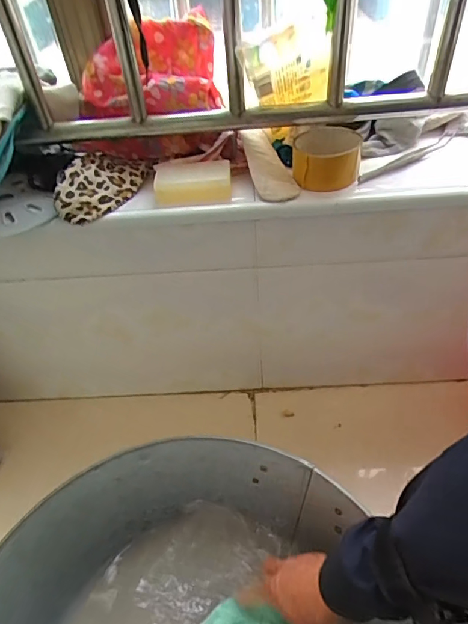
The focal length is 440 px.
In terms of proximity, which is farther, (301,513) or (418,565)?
(301,513)

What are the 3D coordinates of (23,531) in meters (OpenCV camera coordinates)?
(-0.244, 0.254, 0.508)

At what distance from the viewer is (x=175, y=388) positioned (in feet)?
2.596

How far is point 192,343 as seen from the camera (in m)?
0.715

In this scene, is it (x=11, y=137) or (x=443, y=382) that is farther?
(x=443, y=382)

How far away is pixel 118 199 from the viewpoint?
0.570m

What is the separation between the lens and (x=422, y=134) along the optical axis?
0.659 metres

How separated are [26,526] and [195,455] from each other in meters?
0.211

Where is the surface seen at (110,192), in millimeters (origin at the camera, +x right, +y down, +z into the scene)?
(-161, -155, 571)

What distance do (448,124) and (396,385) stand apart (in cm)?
42.9

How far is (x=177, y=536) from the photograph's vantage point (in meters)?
0.599

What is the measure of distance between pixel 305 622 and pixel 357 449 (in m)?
0.313

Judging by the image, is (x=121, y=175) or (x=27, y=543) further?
(x=121, y=175)

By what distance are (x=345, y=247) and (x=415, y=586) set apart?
1.270 ft

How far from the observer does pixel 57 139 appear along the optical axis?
1.877 ft

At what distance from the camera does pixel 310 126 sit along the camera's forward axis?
0.574 m

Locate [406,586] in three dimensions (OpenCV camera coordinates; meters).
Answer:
(0.141, 0.224, 0.358)

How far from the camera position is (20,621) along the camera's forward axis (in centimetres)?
50.9

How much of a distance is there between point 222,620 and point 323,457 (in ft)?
0.890

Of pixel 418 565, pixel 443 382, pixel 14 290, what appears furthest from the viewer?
pixel 443 382

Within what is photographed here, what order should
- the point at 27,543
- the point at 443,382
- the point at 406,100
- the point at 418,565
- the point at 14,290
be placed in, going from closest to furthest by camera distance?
the point at 418,565, the point at 27,543, the point at 406,100, the point at 14,290, the point at 443,382

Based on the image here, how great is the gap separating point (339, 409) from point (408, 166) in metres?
0.405

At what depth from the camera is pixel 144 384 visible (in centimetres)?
78.6
